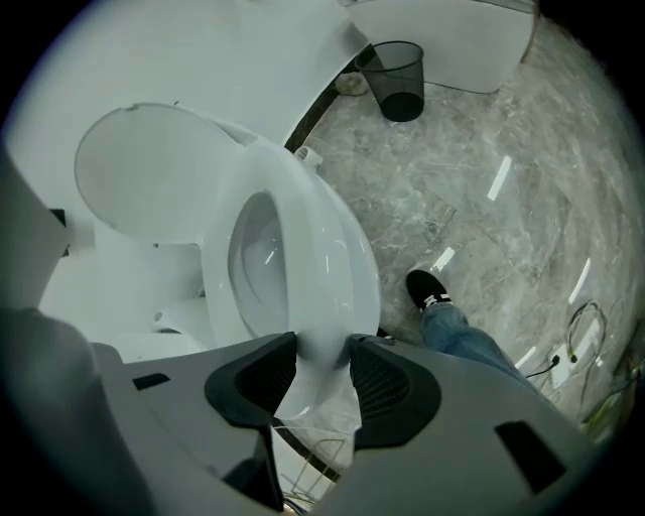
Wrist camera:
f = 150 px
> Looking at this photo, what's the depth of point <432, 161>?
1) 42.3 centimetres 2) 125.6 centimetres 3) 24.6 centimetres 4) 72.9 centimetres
1
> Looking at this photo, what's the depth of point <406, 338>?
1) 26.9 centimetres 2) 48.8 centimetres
2
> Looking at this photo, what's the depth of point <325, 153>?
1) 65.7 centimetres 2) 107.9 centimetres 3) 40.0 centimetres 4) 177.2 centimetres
1
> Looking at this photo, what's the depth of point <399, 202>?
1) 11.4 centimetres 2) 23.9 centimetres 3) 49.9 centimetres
3
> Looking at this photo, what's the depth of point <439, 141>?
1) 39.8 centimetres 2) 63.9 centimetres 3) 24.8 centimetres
1
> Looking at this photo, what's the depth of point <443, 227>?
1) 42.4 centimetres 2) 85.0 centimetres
1
